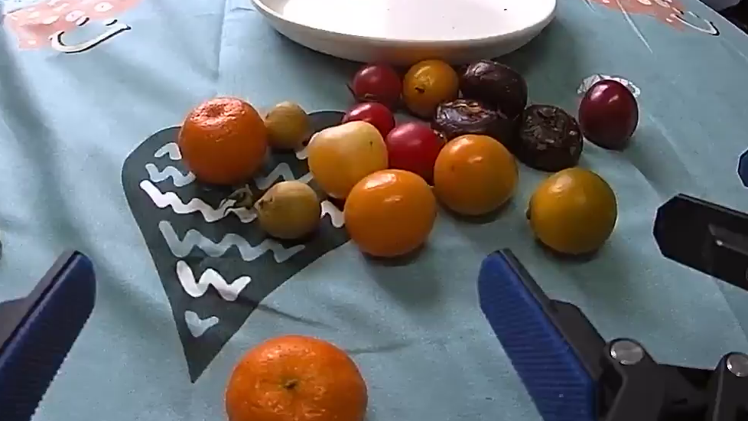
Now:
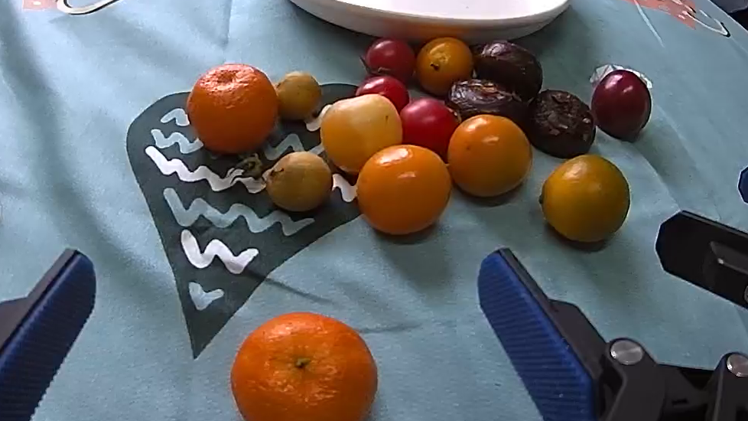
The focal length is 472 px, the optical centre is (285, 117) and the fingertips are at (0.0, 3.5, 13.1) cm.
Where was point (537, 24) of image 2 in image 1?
[522, 39]
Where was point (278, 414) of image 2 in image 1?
out of view
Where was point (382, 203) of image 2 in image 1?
[370, 227]
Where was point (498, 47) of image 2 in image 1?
[481, 66]
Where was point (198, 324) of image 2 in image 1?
[195, 351]
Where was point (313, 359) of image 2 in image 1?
[302, 379]
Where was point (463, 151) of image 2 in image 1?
[448, 172]
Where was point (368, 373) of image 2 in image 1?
[357, 392]
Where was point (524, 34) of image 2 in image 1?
[509, 51]
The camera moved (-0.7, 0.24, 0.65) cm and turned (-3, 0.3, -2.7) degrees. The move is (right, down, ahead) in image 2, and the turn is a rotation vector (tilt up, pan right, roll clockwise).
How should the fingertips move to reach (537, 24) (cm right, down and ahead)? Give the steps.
Same point in image 1: (522, 39)
Lens distortion: too large to triangulate
Depth by eye ~ 26.8 cm
Right of the camera ~ 16.2 cm
Down from the camera ~ -6.0 cm
Offset = (right, down, depth) - fingertips = (16.2, -6.0, 26.8) - (0.0, 3.5, 13.1) = (16.2, -9.5, 13.7) cm
Would closing now pinch that exact spot? no
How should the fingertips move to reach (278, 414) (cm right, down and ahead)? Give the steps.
Same point in image 1: out of view, so can't triangulate
Depth by eye ~ 11.3 cm
Right of the camera ~ -0.2 cm
Down from the camera ~ 8.3 cm
Offset = (right, down, depth) - fingertips = (-0.2, 8.3, 11.3) - (0.0, 3.5, 13.1) = (-0.2, 4.8, -1.8) cm
Would closing now pinch that exact spot? no
